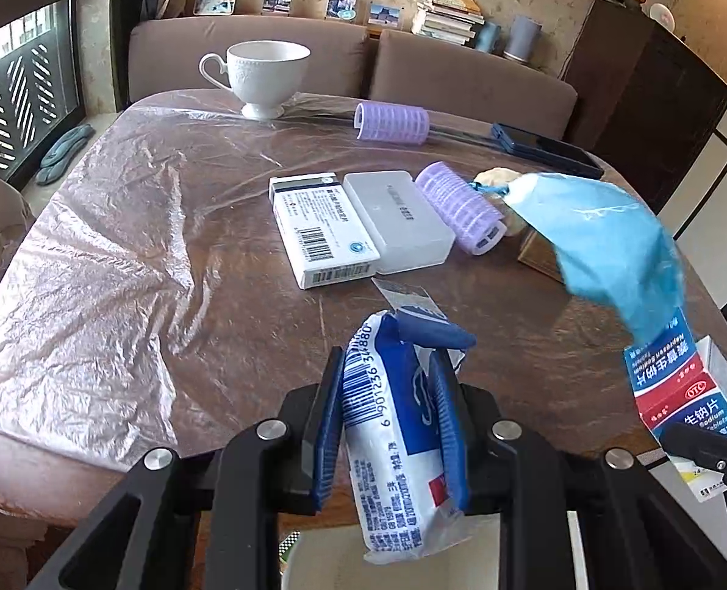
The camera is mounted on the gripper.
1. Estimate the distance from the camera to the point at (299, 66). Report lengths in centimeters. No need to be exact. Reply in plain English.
The camera is 31 cm from the point at (299, 66).
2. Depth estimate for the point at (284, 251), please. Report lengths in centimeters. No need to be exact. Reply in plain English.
Approximately 24 cm.
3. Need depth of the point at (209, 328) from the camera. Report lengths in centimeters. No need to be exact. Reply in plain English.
Roughly 19 cm from the viewpoint.
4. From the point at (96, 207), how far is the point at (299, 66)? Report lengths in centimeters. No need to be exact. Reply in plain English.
Best guess: 23 cm.
